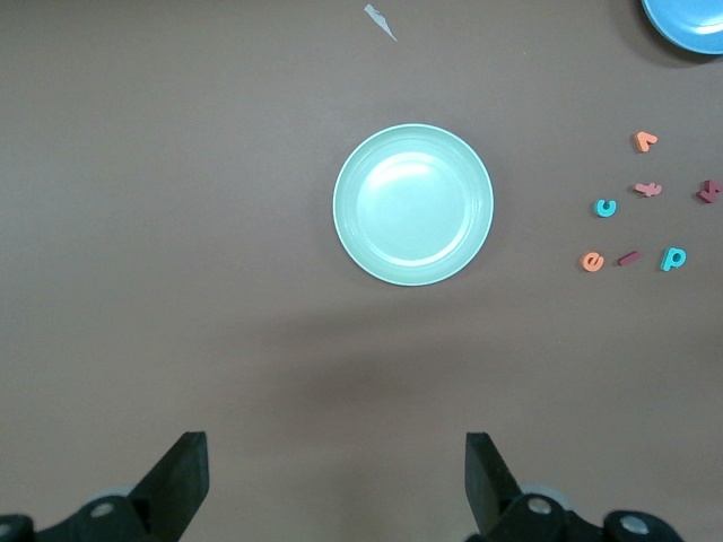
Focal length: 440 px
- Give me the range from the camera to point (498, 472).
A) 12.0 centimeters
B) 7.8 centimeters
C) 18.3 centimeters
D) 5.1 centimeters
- A) 12.0 centimeters
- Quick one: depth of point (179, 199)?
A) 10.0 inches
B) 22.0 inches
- B) 22.0 inches
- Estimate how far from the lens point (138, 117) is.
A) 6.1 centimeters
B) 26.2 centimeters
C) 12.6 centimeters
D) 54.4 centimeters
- D) 54.4 centimeters
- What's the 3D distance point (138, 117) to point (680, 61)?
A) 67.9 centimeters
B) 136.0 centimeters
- A) 67.9 centimeters
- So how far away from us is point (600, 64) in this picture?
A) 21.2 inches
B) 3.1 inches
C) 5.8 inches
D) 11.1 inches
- A) 21.2 inches
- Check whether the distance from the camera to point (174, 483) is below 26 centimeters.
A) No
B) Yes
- B) Yes
